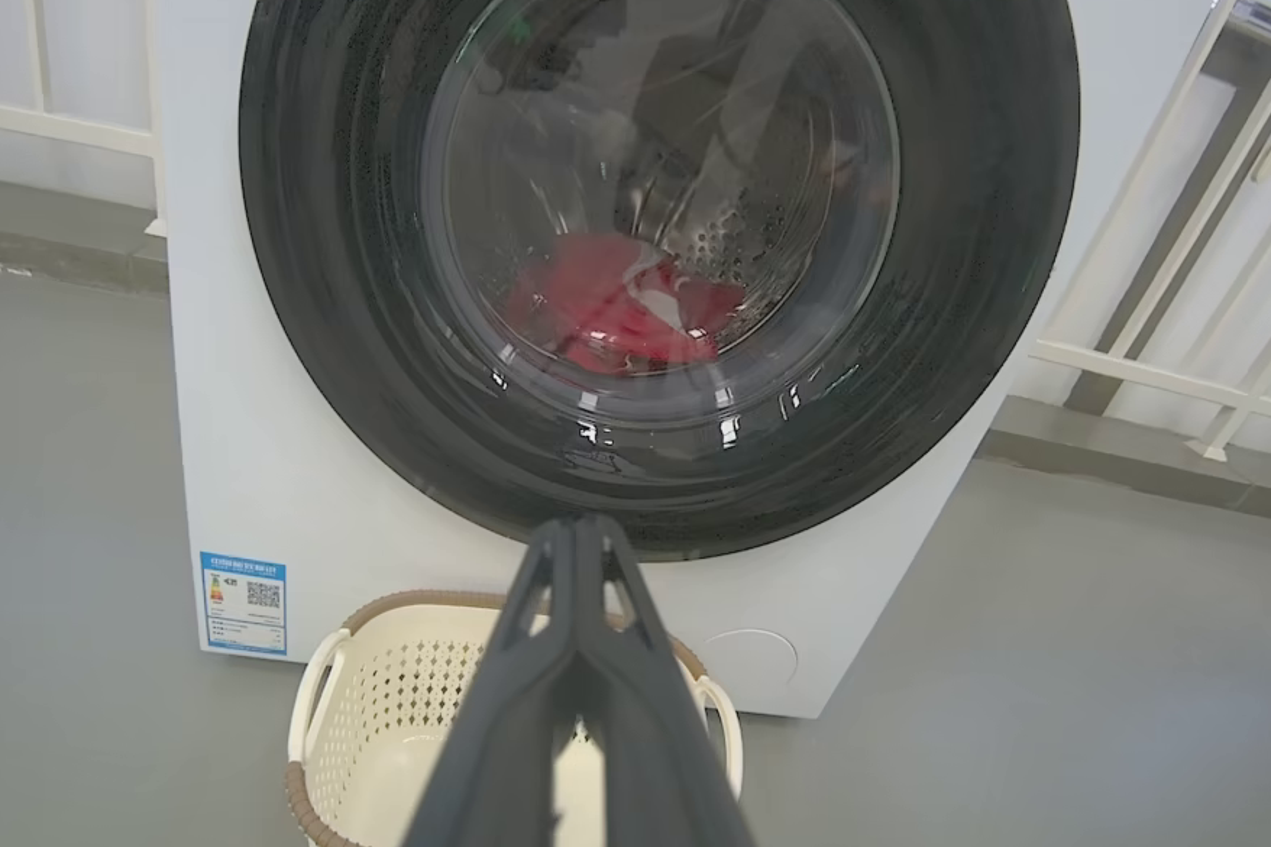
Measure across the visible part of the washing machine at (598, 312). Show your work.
Physical size ≈ 52.6 cm
Edges: (172, 312), (1041, 312)
Size in the image = 1041 - 172 = 869 px
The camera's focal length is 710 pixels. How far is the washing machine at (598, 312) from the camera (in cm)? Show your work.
Distance = focal length * physical size / size in the image = 710 * 52.6 / 869 = 43.0 cm
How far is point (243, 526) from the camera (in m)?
0.516
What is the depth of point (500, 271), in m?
0.471
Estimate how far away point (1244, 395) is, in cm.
127.2
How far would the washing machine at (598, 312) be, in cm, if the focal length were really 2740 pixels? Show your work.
Distance = focal length * physical size / size in the image = 2740 * 52.6 / 869 = 165.9 cm
